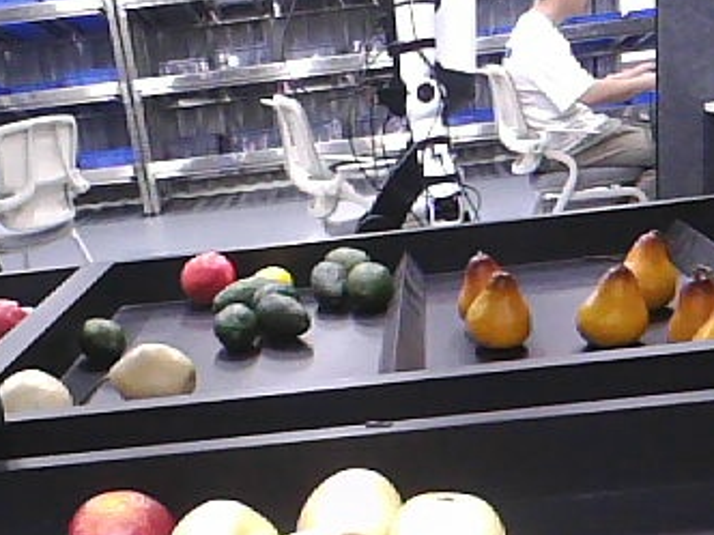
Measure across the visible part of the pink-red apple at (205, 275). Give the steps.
True size: about 8.2 cm
Edge pixels: (186, 295), (225, 255)
Size in the image = sqrt((225 - 186)^2 + (295 - 255)^2) = 56 px
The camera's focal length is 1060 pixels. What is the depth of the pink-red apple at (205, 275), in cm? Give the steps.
Depth = focal length * true size / size in the image = 1060 * 8.2 / 56 = 155.2 cm
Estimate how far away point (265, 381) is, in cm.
119.9
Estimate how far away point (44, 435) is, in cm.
94.8
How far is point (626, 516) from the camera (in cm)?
79.5
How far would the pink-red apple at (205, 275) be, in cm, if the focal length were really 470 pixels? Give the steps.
Depth = focal length * true size / size in the image = 470 * 8.2 / 56 = 68.8 cm
